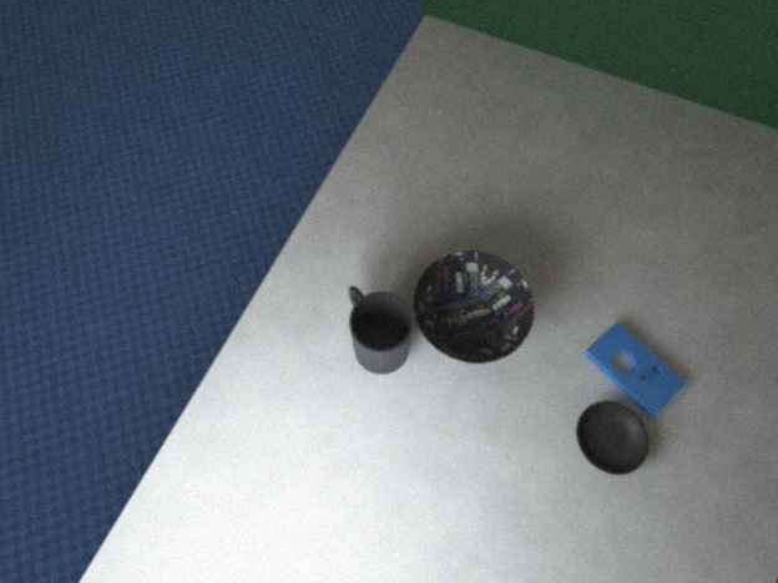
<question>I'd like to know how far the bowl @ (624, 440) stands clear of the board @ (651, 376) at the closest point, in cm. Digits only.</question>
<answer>2.1</answer>
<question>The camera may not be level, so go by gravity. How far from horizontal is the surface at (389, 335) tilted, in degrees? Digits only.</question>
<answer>0</answer>
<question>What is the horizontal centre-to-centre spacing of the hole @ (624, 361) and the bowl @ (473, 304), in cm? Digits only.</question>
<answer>22.3</answer>
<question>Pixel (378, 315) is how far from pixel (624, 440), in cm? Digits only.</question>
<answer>36.6</answer>
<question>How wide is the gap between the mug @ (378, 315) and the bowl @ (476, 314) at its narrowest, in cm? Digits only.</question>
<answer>0.7</answer>
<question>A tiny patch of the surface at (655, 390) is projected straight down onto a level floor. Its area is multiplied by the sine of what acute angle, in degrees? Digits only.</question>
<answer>90</answer>
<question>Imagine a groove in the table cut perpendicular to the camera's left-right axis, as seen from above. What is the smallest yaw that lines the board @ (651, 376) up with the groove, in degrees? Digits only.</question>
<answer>42</answer>
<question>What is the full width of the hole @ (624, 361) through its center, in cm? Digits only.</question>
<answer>3.4</answer>
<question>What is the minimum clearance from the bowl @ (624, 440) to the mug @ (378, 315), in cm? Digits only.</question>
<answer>23.9</answer>
